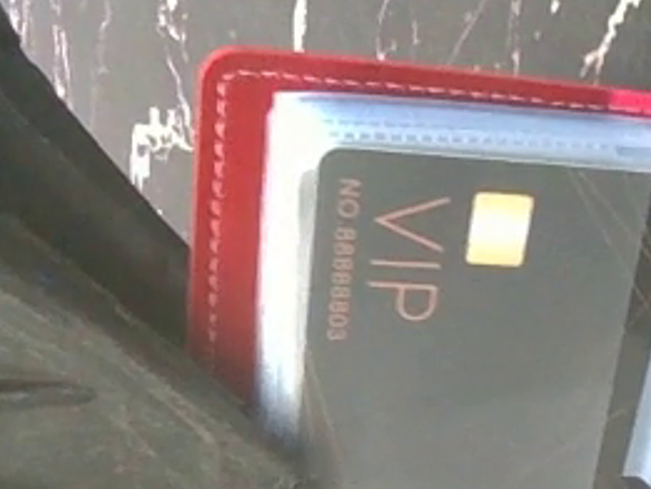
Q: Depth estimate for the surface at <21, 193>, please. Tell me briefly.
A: The camera depth at the surface at <21, 193> is 6.8 in.
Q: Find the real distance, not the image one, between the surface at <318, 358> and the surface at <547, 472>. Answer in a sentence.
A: The actual distance between the surface at <318, 358> and the surface at <547, 472> is close to 1.7 in.
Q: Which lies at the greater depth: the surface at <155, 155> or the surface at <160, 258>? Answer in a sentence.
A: Of the surface at <155, 155> and the surface at <160, 258>, the one with the larger depth is the surface at <155, 155>.
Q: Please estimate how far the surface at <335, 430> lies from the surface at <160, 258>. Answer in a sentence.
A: The segment joining the surface at <335, 430> and the surface at <160, 258> has a length of 1.6 in.
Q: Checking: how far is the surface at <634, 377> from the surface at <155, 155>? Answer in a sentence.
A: The distance from the surface at <634, 377> to the surface at <155, 155> is 9.7 in.
